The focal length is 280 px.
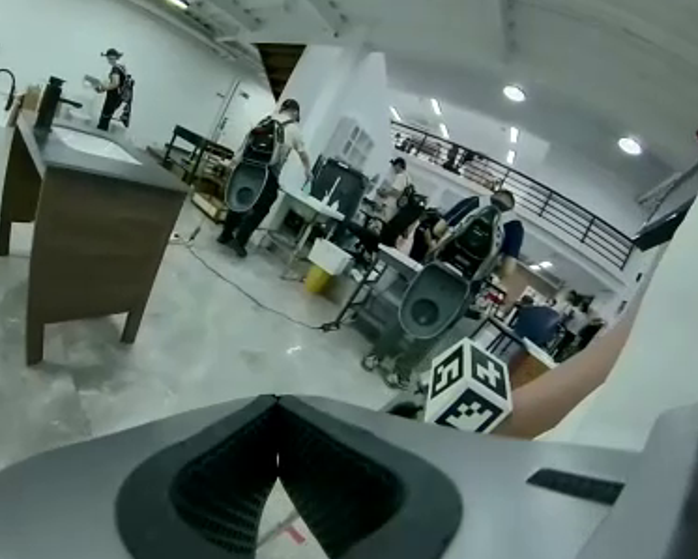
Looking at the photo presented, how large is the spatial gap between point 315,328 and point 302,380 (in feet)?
2.16

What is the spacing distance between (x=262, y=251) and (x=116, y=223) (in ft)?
7.87

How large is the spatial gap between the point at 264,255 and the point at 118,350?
2.14m

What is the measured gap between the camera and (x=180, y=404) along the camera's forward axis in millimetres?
918

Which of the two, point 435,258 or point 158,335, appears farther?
point 435,258

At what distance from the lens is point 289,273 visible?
287.7 centimetres

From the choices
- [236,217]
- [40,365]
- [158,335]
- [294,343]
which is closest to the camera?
[40,365]

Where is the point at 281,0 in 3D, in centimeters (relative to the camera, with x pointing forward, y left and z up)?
(252.8, 60.0, 344.3)

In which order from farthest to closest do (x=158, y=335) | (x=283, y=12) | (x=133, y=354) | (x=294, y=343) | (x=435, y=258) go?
1. (x=283, y=12)
2. (x=294, y=343)
3. (x=435, y=258)
4. (x=158, y=335)
5. (x=133, y=354)

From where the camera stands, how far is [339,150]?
4475 millimetres

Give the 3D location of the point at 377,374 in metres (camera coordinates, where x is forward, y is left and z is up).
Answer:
(2.085, -0.219, -0.694)

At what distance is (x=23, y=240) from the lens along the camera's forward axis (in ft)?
2.90

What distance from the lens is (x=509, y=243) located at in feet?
5.36

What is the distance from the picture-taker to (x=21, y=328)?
2.019ft

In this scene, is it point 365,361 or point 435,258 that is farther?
point 365,361

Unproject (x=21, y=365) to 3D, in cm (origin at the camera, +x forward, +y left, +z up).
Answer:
(53.7, 106.2, -33.0)

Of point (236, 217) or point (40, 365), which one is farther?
point (236, 217)

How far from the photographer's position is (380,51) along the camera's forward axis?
2.78m

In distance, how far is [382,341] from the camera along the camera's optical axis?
2096 mm

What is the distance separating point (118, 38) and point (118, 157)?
4.57 metres

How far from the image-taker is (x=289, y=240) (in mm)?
3143

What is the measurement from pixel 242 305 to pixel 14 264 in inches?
54.52

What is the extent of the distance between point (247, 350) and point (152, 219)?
932mm
